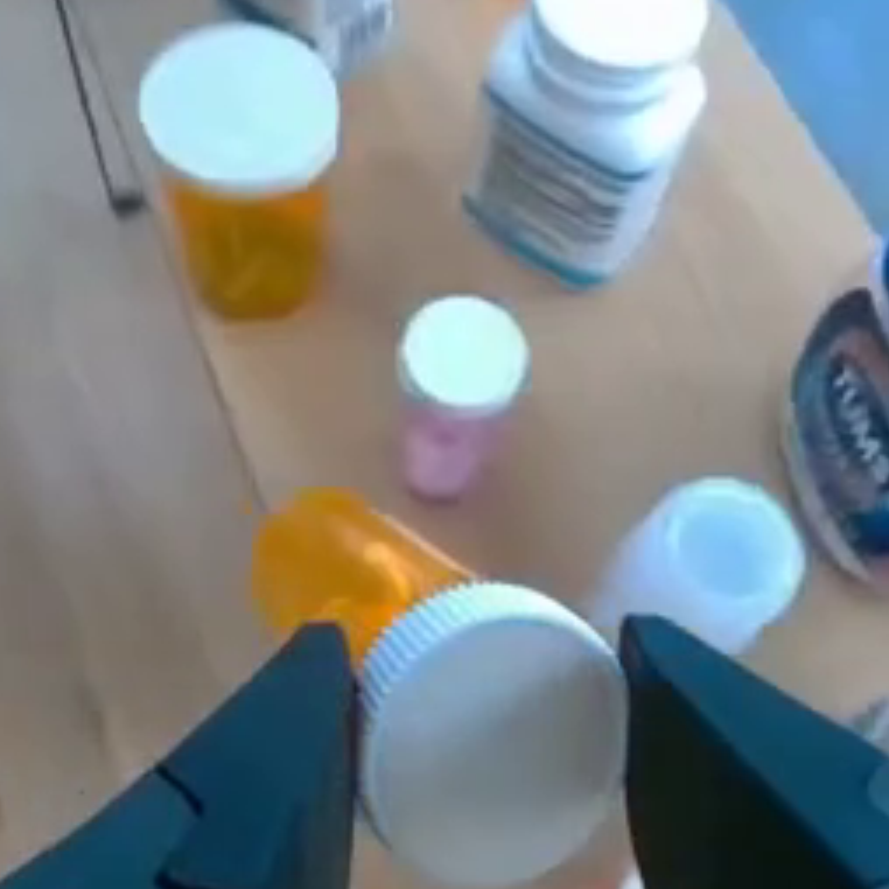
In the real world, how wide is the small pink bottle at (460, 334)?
Close to 2.3 cm.
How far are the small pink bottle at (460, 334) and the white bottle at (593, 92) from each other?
Just about 6.7 cm.
